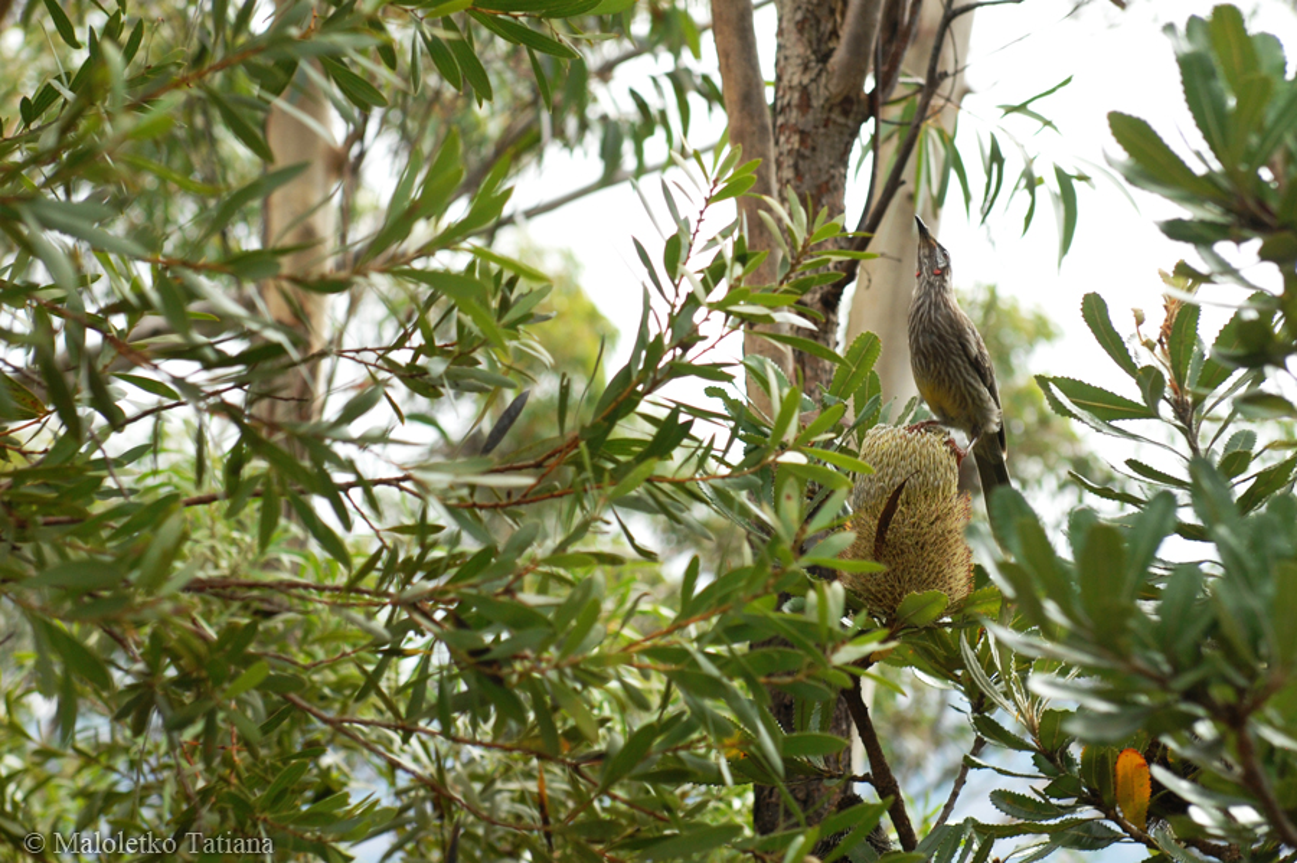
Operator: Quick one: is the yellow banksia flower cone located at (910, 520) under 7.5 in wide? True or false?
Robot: True.
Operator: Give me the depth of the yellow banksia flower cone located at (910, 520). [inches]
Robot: 41
